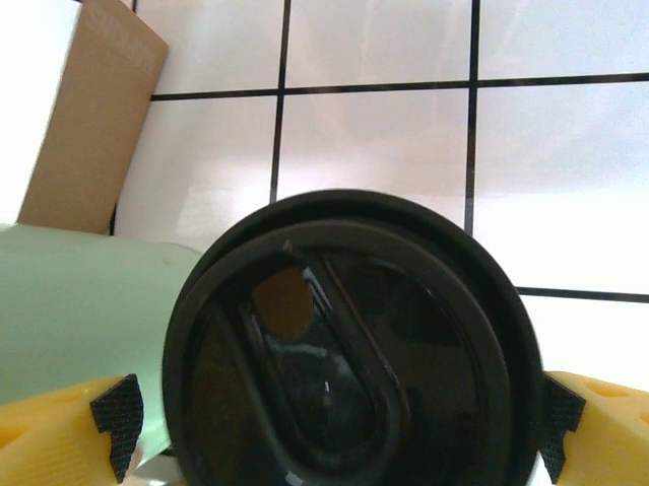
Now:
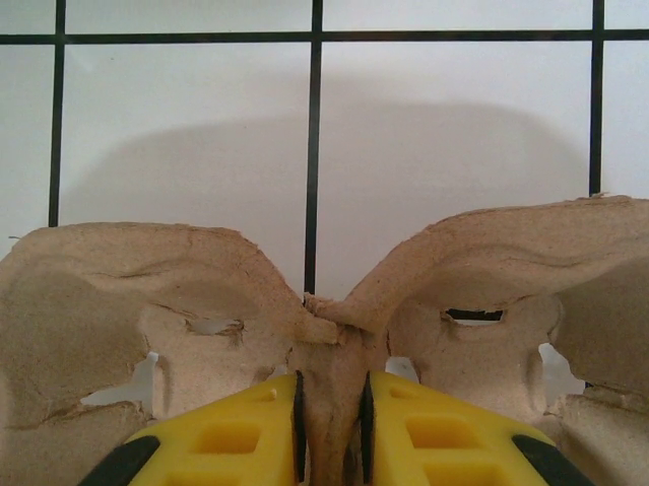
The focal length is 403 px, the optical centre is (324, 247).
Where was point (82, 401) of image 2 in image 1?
out of view
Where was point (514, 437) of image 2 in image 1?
on the gripper
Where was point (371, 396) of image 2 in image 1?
on the gripper
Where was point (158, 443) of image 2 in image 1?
on the gripper
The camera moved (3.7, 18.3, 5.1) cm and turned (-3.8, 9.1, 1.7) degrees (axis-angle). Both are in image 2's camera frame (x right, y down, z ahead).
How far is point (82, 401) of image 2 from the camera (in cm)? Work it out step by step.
In image 1: out of view, so can't triangulate
Depth by eye ≈ 13.3 cm
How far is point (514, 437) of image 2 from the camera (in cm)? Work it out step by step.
In image 1: it moves with the camera, so can't triangulate
Depth by eye ≈ 6.2 cm
